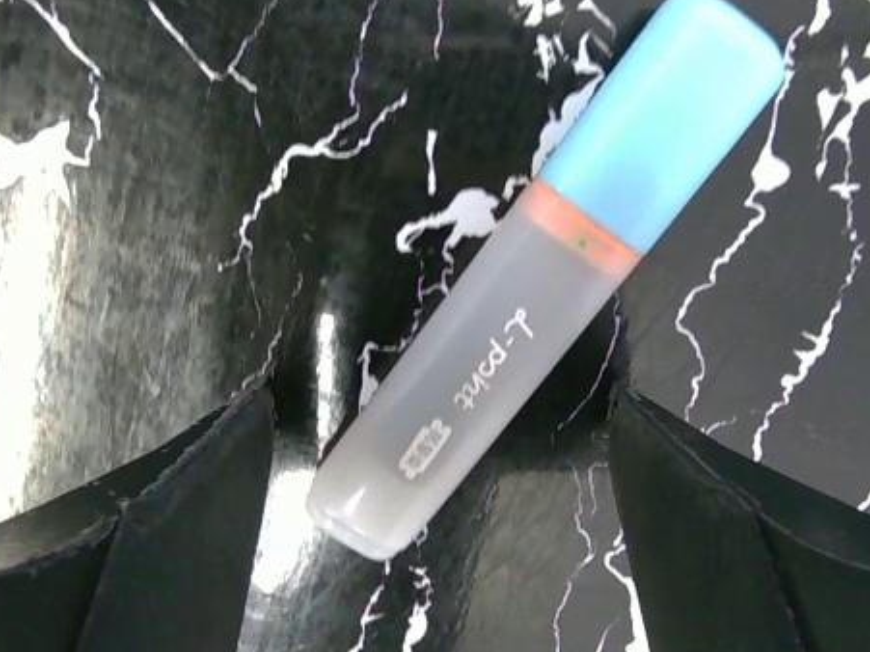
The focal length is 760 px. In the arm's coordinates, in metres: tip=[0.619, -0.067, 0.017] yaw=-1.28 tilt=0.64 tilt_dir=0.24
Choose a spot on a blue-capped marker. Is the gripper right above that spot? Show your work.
Blue-capped marker: at (695, 80)
Spot straight below the gripper: (438, 403)
Gap right in the picture ≈ 0.042 m
Gap up in the picture ≈ 0.060 m
Picture right, in the arm's axes = (cos(yaw), sin(yaw)) = (cos(-1.28), sin(-1.28)) = (0.287, -0.958)
Picture up, in the arm's axes = (-sin(yaw), cos(yaw)) = (0.958, 0.287)
Move = gap right · picture right + gap up · picture up = 0.042 · (0.287, -0.958) + 0.060 · (0.958, 0.287) = (0.070, -0.023) m
Goal = tip + move = (0.619, -0.067) + (0.070, -0.023) = (0.689, -0.090) m
Distance to move = √(0.070² + (-0.023)²) = 0.074 m
Lined up (within 0.02 m)? 0.074 ≥ 0.02, so no
